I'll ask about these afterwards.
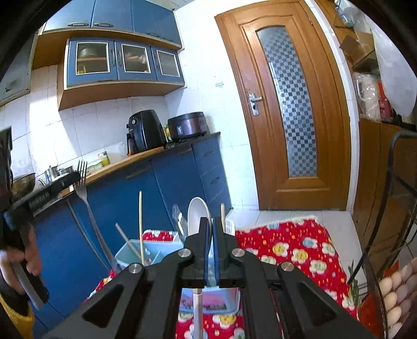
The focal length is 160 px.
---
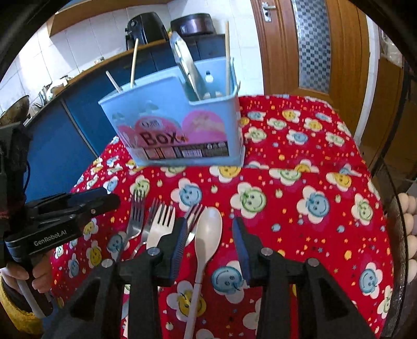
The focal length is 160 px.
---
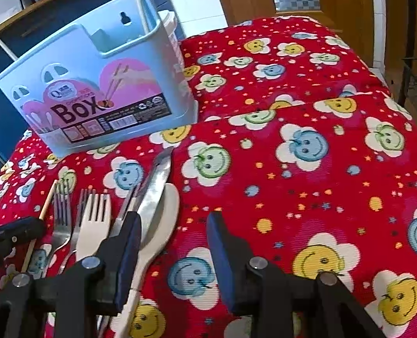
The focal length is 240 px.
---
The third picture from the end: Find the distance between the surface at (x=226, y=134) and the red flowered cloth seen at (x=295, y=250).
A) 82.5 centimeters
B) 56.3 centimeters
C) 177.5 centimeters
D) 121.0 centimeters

D

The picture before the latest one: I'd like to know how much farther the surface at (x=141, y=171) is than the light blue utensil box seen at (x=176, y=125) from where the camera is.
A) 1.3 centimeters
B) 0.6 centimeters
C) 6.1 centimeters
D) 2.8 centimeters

C

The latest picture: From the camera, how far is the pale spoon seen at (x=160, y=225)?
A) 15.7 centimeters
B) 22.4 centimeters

A

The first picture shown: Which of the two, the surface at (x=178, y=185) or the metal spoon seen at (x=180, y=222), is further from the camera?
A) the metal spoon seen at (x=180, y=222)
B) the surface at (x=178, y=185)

B

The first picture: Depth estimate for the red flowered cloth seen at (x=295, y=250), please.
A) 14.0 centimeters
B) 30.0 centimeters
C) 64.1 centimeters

B

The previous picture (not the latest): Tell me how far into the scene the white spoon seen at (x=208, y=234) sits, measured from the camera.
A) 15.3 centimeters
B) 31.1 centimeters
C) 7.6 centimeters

A

